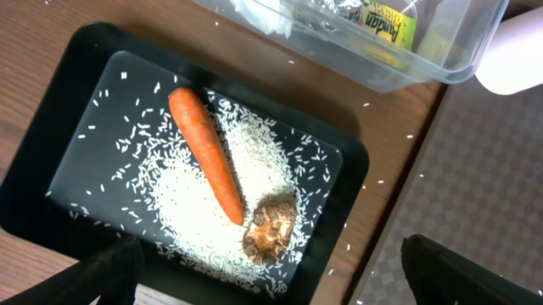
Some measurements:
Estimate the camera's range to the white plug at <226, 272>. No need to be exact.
No white plug in view, so I can't say.

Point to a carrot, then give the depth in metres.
<208, 157>, 0.25 meters

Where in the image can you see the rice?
<254, 169>

